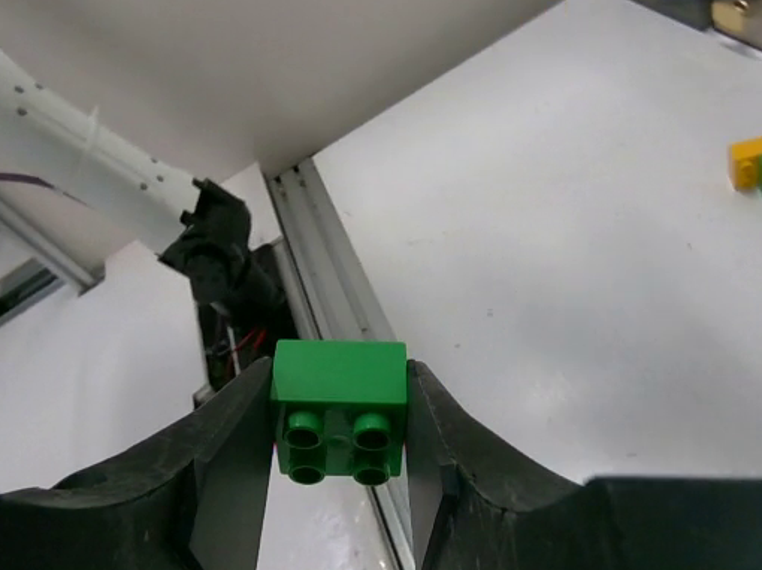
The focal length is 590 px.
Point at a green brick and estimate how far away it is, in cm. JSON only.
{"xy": [338, 396], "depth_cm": 13.1}
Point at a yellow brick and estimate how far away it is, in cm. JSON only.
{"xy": [746, 152], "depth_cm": 43.9}
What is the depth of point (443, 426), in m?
0.098
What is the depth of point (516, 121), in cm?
63.7
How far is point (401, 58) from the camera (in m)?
0.791
